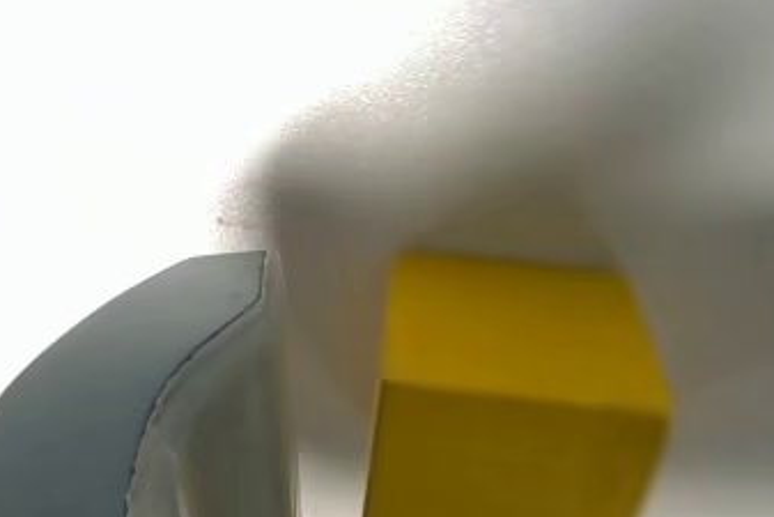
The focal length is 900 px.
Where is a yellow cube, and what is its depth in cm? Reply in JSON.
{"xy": [513, 426], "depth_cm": 12.5}
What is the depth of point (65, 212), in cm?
16.2
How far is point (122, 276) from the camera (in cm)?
16.8
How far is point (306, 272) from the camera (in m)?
0.162
